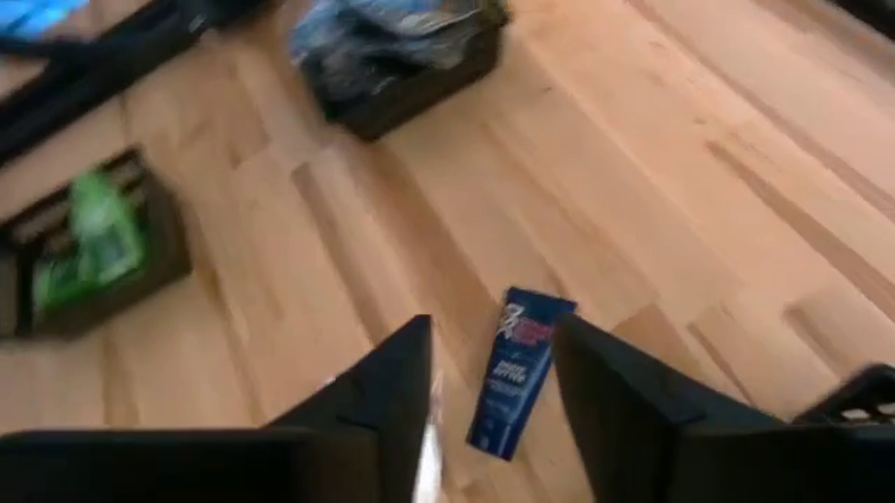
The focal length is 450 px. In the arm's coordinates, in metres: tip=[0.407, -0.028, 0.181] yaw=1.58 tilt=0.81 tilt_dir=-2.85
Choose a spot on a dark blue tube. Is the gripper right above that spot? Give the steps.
Dark blue tube: at (516, 373)
Going straight down, the gripper lands at: (563, 400)
Offset right in the picture ≈ -0.024 m
Offset up in the picture ≈ 0.014 m
Picture right, in the arm's axes = (cos(yaw), sin(yaw)) = (cos(1.58), sin(1.58)) = (-0.009, 1.000)
Picture up, in the arm's axes = (-sin(yaw), cos(yaw)) = (-1.000, -0.009)
Move = offset right * picture right + offset up * picture up = -0.024 * (-0.009, 1.000) + 0.014 * (-1.000, -0.009) = (-0.014, -0.024) m
Target = tip + move = (0.407, -0.028) + (-0.014, -0.024) = (0.393, -0.052) m
Distance to move = sqrt((-0.014)^2 + (-0.024)^2) = 0.028 m
Lined up (within 0.02 m)? 0.028 >= 0.02, so no
